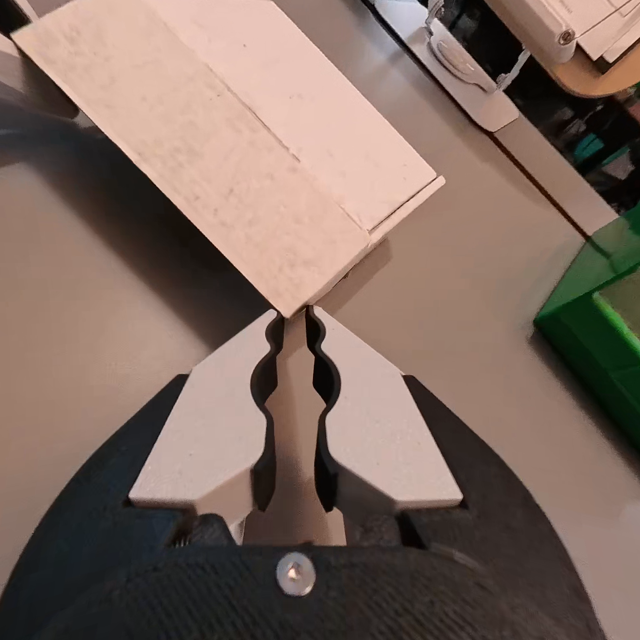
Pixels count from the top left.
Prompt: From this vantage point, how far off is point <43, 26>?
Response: about 12.9 cm

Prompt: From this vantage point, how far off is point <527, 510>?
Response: about 6.3 cm

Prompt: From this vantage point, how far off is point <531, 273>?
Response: about 34.5 cm

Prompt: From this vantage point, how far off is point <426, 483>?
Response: about 6.6 cm

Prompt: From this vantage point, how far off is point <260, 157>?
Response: about 14.0 cm

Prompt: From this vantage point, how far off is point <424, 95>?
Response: about 41.3 cm

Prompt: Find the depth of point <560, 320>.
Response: about 28.7 cm

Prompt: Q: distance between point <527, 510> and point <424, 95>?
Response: about 46.2 cm

